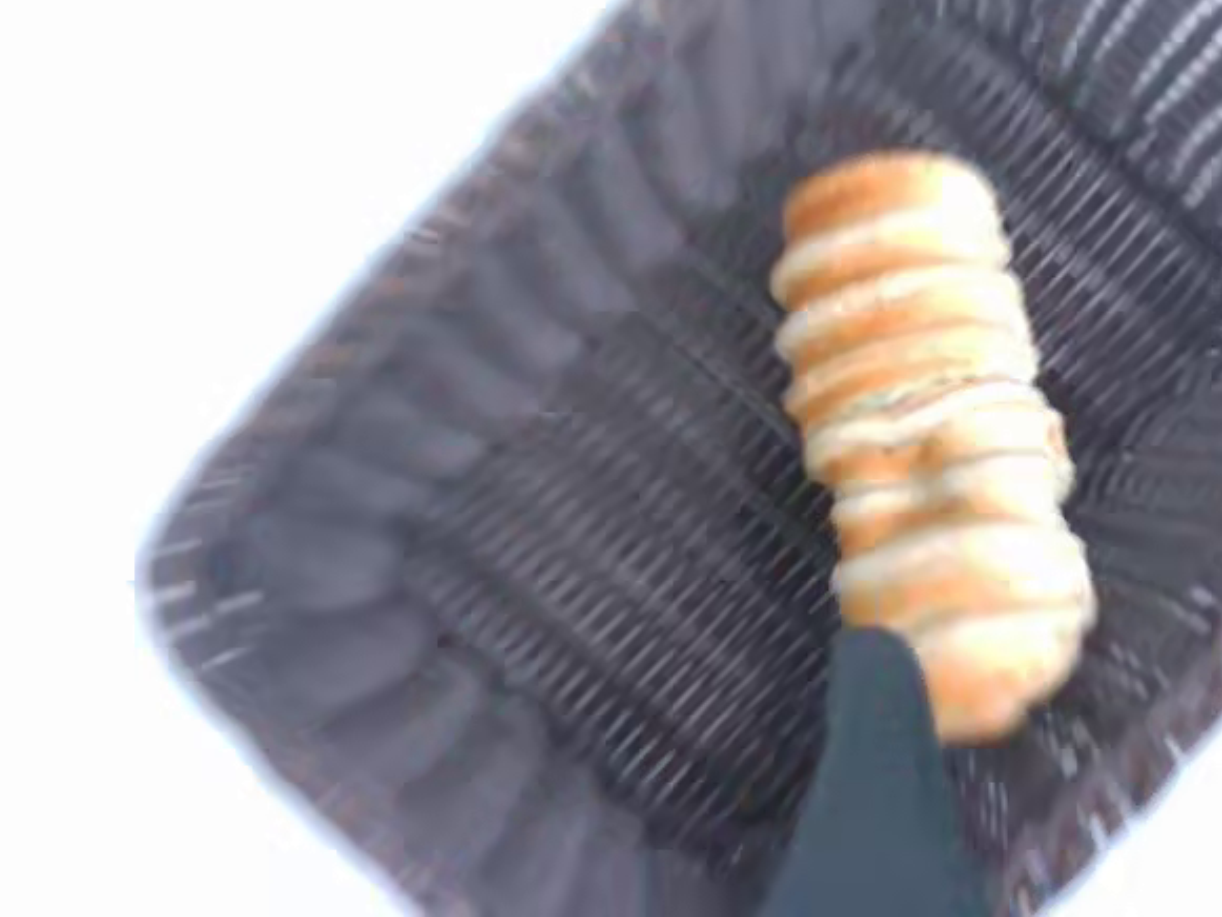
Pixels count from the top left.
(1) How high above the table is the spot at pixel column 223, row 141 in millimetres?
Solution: Its height is 0 mm.
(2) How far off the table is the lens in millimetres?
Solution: It's 395 mm up.
